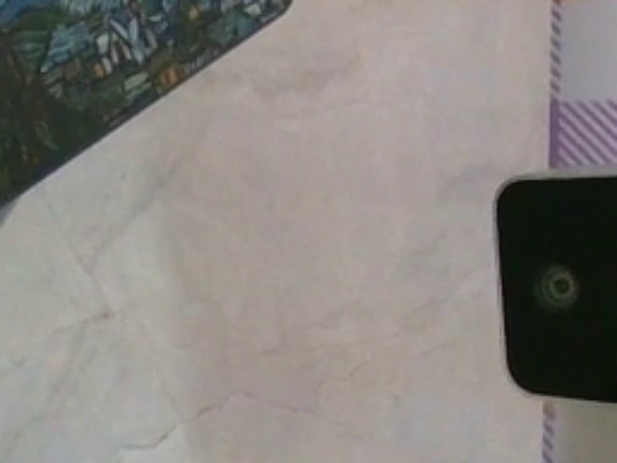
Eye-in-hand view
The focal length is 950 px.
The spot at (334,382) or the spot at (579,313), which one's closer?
the spot at (579,313)
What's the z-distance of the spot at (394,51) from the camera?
about 48.4 centimeters
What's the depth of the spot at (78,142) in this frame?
about 19.2 centimeters
